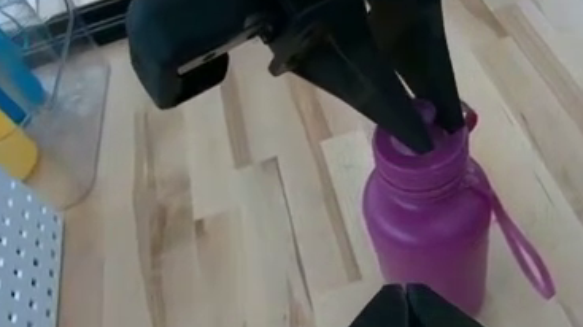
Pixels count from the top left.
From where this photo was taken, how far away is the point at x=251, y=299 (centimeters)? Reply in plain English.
The point at x=251, y=299 sits 41.6 cm from the camera.
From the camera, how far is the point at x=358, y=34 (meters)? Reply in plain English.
In camera coordinates, the point at x=358, y=34 has a depth of 0.211 m.
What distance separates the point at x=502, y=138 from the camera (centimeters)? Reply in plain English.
The camera sees the point at x=502, y=138 at a depth of 44.5 cm.
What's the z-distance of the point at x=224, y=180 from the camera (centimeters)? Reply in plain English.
The z-distance from the camera to the point at x=224, y=180 is 50.5 cm.
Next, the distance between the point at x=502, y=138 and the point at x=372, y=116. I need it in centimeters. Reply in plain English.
The point at x=502, y=138 and the point at x=372, y=116 are 26.6 cm apart.
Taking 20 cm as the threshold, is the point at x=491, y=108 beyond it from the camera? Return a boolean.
True
